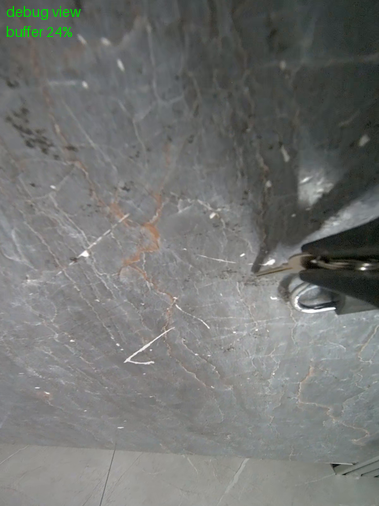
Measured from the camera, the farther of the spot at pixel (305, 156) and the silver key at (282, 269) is the silver key at (282, 269).
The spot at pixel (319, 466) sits 43 centimeters from the camera.
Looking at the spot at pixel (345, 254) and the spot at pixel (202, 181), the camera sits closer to the spot at pixel (345, 254).
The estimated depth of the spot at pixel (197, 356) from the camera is 17 centimeters.
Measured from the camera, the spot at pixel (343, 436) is 27 centimeters away.
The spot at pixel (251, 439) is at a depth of 31 centimeters.
